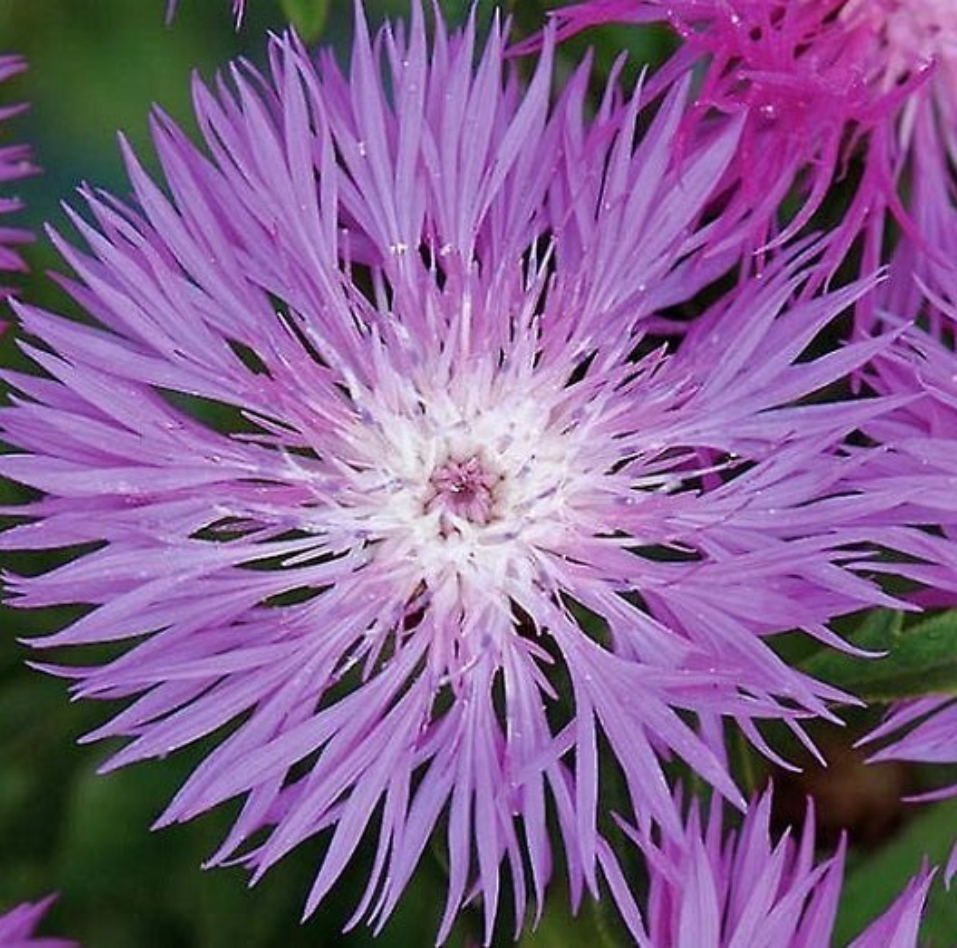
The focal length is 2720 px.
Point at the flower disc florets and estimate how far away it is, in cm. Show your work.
Pixel: (466, 477)
Opposite edges: (347, 483), (600, 472)
Apparent span = √((600 - 347)² + (483 - 472)²) = 253 px
True span ≈ 1.7 cm
Distance from the camera = focal length × true span / apparent span = 2720 × 1.7 / 253 = 18.3 cm
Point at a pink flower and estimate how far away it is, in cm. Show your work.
Pixel: (758, 890)
Opposite edges: (653, 876), (921, 909)
Apparent span = √((921 - 653)² + (909 - 876)²) = 270 px
True span ≈ 1.8 cm
Distance from the camera = focal length × true span / apparent span = 2720 × 1.8 / 270 = 18.1 cm
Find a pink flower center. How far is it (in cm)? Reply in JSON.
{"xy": [464, 490], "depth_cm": 18.5}
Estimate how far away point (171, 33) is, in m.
0.224
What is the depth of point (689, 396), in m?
0.183
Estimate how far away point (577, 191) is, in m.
0.183
